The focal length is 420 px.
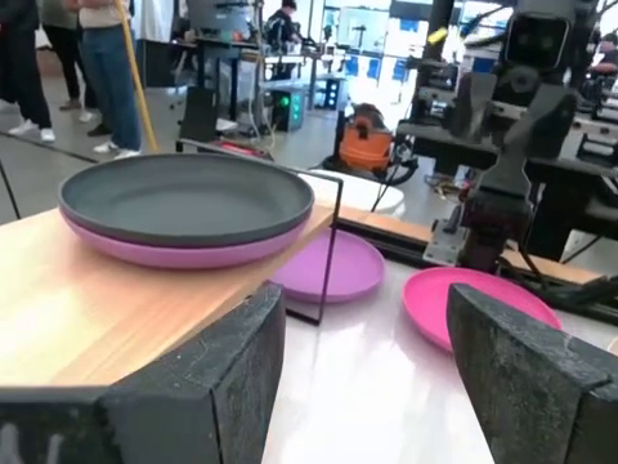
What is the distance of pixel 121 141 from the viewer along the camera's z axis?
338.2 centimetres

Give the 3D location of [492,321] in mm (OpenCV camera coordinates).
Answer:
(36, 17, 79)

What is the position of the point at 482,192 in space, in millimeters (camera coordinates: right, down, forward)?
(245, -56, 578)

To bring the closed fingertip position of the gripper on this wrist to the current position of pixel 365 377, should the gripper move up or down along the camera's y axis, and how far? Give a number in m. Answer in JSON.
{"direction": "down", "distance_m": 0.130}

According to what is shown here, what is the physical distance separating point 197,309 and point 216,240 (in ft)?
0.154

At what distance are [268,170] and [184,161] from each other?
3.24 inches

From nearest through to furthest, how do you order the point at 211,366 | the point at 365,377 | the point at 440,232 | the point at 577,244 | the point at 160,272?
the point at 211,366, the point at 160,272, the point at 365,377, the point at 440,232, the point at 577,244

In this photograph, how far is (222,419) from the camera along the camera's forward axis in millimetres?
64

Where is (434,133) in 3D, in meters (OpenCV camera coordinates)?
(0.289, -0.227, 0.947)

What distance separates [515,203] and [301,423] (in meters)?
0.409

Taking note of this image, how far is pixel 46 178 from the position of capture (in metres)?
2.807

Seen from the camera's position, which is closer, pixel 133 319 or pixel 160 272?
pixel 133 319

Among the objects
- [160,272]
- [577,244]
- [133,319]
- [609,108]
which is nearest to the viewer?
[133,319]

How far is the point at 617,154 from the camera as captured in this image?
33.5cm

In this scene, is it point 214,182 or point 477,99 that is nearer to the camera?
point 477,99

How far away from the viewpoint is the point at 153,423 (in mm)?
46

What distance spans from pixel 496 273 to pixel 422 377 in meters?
0.259

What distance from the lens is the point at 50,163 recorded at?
308.5 centimetres

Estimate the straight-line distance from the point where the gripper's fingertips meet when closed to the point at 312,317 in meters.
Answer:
0.407

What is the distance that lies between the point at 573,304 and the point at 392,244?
0.918 feet

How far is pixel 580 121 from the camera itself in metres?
0.336

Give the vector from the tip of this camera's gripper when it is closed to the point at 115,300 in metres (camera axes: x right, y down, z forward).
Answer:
(-0.132, 0.022, 0.148)

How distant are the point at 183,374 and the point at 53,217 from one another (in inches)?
13.33

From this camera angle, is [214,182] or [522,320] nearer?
[522,320]

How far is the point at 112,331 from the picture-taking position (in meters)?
0.232

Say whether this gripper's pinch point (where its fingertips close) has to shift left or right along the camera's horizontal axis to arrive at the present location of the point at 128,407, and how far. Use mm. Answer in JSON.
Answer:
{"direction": "left", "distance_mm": 33}

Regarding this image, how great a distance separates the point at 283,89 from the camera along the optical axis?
14.690 ft
